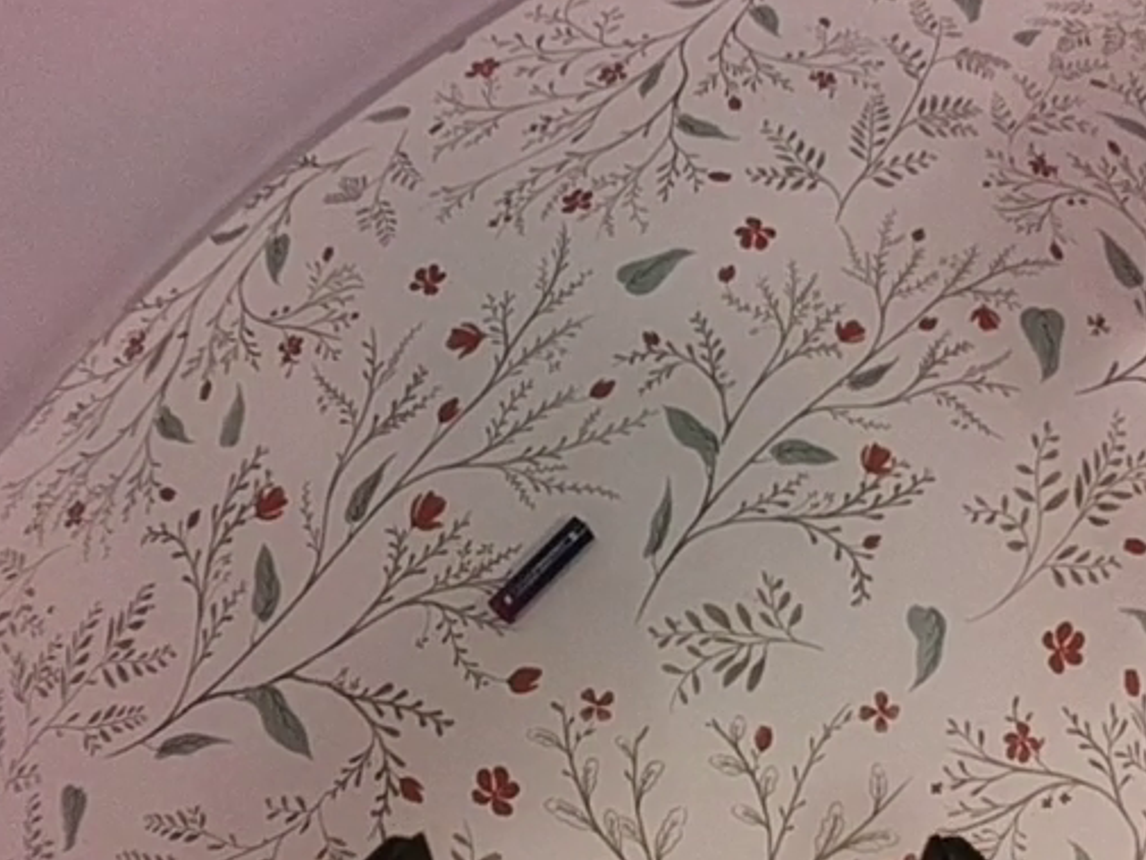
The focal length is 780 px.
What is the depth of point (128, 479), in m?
0.304
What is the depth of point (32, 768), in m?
0.258
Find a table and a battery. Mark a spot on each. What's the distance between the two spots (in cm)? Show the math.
Table: at (1133, 248), depth ≈ 28.9 cm
Battery: at (543, 568), depth ≈ 26.0 cm
Difference across the image ≈ 28.0 cm
Depth difference = 28.9 - 26.0 = 2.9 cm
Distance = sqrt(difference across the image^2 + depth difference^2) = sqrt(28.0^2 + 2.9^2) = 28.1 cm
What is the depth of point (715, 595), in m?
0.257
